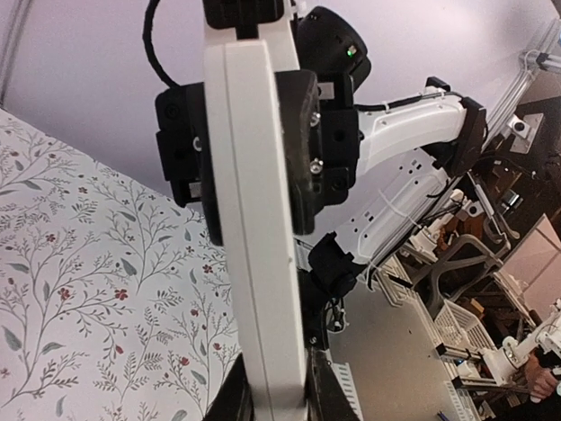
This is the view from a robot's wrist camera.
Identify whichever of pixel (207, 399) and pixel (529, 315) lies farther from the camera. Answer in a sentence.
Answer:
Pixel (529, 315) is the farther one.
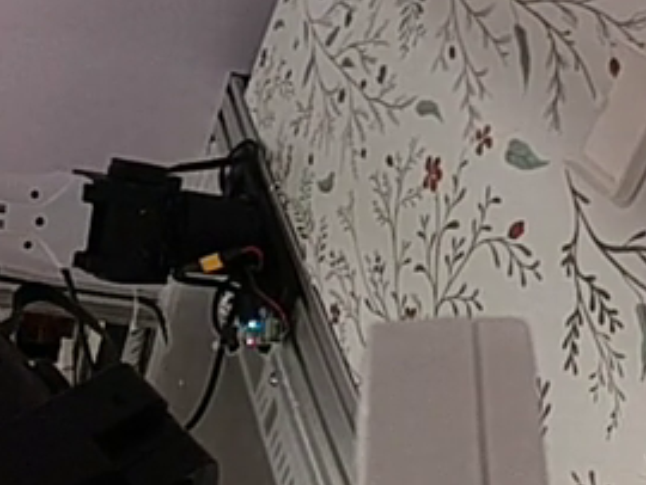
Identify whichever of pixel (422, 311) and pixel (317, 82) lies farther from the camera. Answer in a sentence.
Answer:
Pixel (317, 82) is the farther one.
